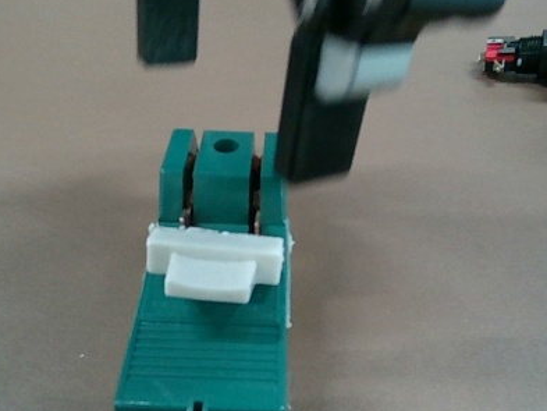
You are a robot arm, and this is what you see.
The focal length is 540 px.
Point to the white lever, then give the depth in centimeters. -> (212, 265), 14.5 centimeters
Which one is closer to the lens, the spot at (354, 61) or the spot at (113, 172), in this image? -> the spot at (354, 61)
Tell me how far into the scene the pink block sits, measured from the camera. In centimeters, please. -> I can't find the pink block in this picture.
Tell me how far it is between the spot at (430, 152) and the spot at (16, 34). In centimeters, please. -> 29.6 centimeters
